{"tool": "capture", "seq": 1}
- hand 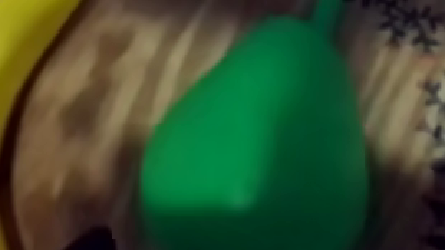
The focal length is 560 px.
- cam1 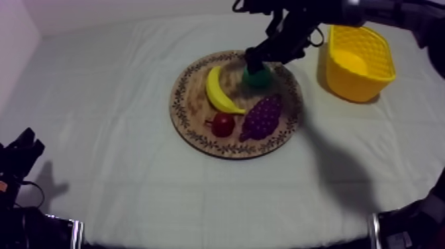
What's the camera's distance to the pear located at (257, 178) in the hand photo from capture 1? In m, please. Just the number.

0.135

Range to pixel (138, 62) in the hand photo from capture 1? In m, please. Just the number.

0.193

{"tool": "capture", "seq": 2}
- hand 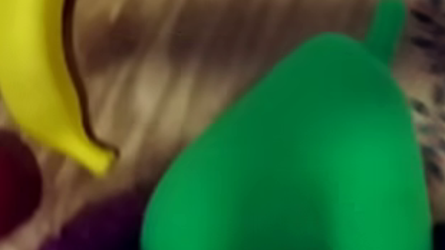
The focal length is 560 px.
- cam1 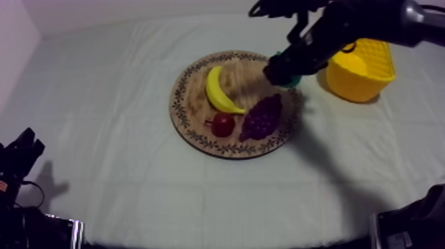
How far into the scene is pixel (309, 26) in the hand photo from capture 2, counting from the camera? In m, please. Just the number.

0.231

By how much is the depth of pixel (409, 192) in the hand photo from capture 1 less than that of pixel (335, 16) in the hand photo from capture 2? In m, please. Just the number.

0.060

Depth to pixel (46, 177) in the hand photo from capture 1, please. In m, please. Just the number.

0.202

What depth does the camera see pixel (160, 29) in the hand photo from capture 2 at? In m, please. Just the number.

0.242

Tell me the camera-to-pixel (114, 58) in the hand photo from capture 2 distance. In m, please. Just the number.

0.245

